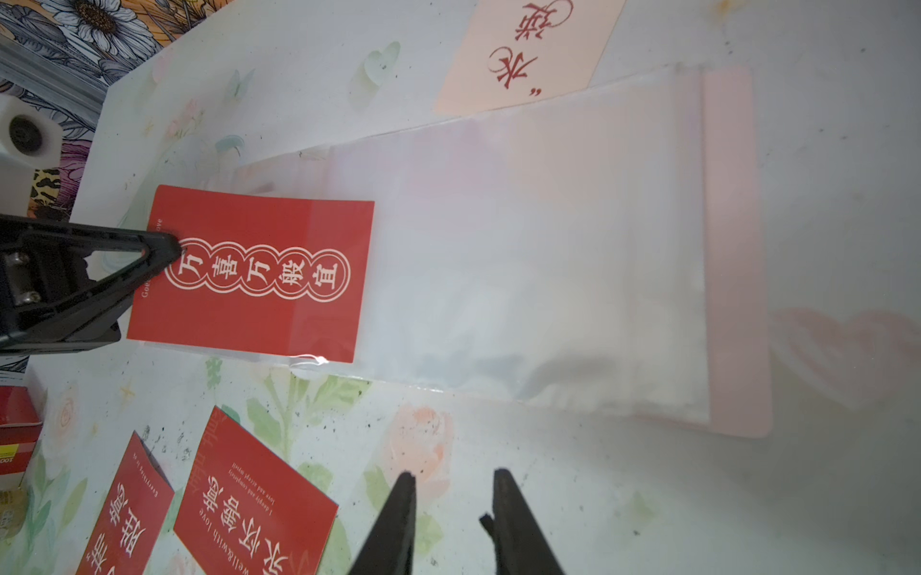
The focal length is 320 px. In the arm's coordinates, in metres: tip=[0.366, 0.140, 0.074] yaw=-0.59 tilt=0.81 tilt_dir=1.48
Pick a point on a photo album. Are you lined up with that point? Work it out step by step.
Photo album: at (732, 250)
Going straight down, the gripper lands at: (515, 445)
Offset right in the picture ≈ 0.092 m
Offset up in the picture ≈ 0.078 m
Picture right, in the arm's axes = (cos(yaw), sin(yaw)) = (cos(-0.59), sin(-0.59)) = (0.831, -0.556)
Picture up, in the arm's axes = (-sin(yaw), cos(yaw)) = (0.556, 0.831)
Move = offset right · picture right + offset up · picture up = 0.092 · (0.831, -0.556) + 0.078 · (0.556, 0.831) = (0.120, 0.014) m
Goal = tip + move = (0.366, 0.140) + (0.120, 0.014) = (0.486, 0.154) m
Distance to move = √(0.120² + 0.014²) = 0.121 m
Lined up (within 0.02 m)? 0.121 ≥ 0.02, so no
